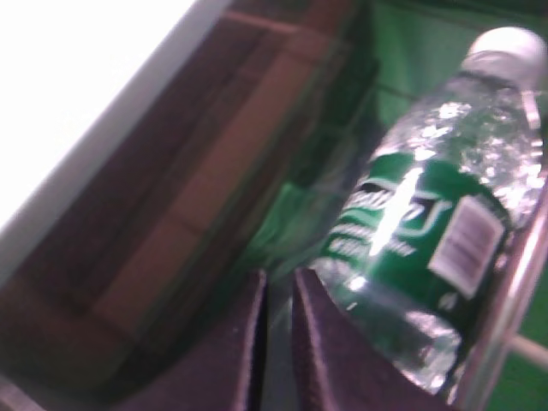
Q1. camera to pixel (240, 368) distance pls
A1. About 7.2 cm

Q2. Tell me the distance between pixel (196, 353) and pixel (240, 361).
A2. About 0.9 cm

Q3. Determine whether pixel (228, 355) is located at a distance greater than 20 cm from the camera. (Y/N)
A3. N

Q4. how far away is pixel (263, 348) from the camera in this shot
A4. About 10.9 cm

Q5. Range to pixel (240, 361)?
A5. About 7.5 cm

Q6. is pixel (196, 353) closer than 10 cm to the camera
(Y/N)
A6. Y

